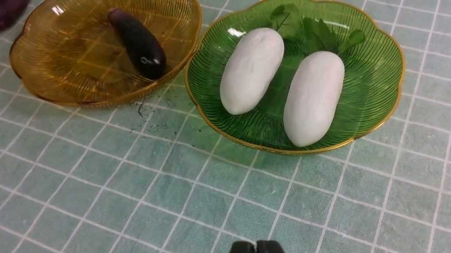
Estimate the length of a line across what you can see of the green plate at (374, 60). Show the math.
True span ≈ 24.6 cm
Edges: (185, 77), (403, 77)
Apparent span = 403 - 185 = 218 px
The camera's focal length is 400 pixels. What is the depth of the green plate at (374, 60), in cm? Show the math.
Depth = focal length × true span / apparent span = 400 × 24.6 / 218 = 45.1 cm
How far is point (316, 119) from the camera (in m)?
0.420
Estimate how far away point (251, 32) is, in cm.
48.7
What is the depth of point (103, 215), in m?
0.427
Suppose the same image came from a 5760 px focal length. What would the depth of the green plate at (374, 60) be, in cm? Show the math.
Depth = focal length × true span / apparent span = 5760 × 24.6 / 218 = 650.0 cm
